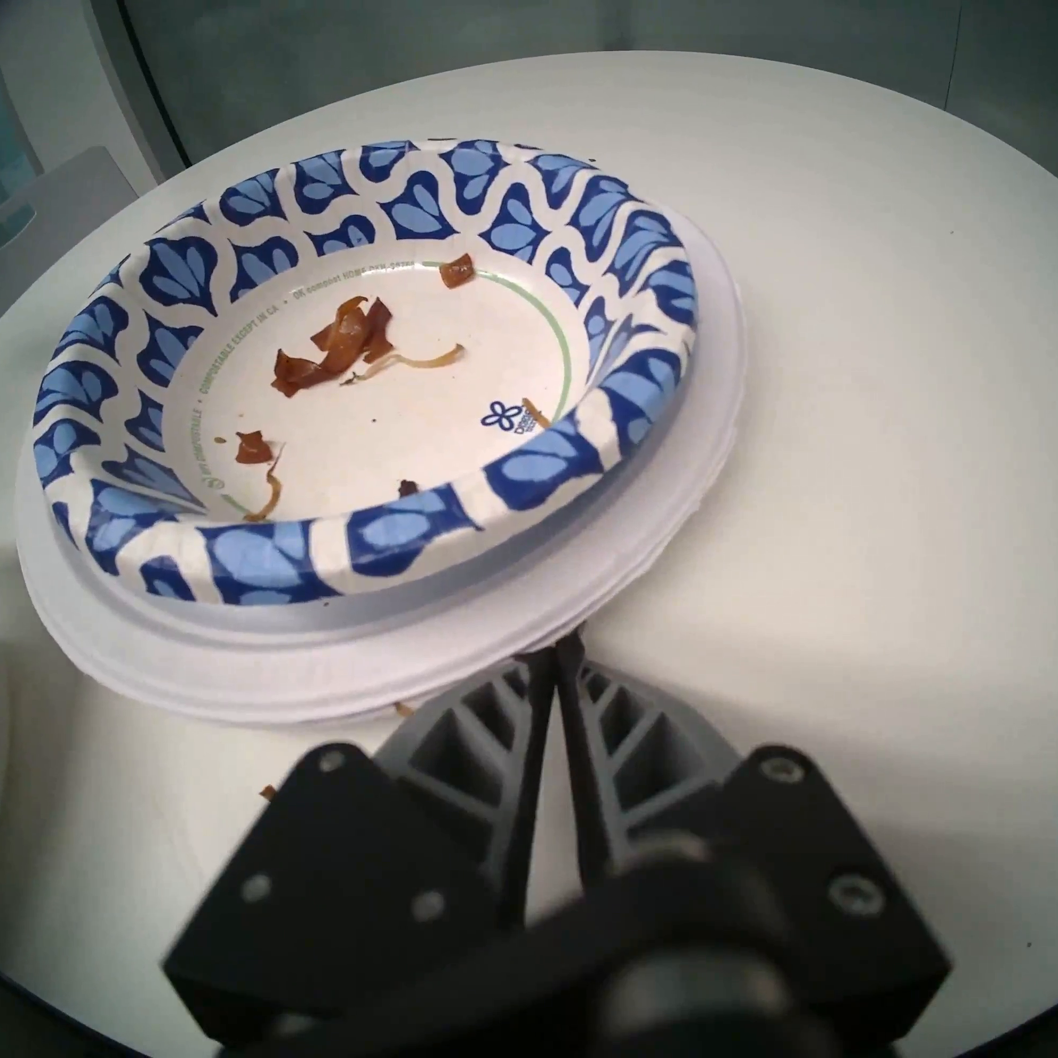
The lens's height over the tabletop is 5.0 inches.
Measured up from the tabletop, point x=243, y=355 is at 0.8 inches.
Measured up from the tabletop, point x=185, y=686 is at 1.2 inches.
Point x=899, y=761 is 0.0 inches above the tabletop.
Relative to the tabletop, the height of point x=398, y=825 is 2.2 inches.
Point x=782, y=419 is 0.0 inches above the tabletop.
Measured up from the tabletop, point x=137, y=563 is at 2.3 inches.
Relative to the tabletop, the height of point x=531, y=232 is 1.2 inches.
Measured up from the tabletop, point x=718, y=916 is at 2.5 inches.
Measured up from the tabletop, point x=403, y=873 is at 2.4 inches.
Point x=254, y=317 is 0.9 inches above the tabletop.
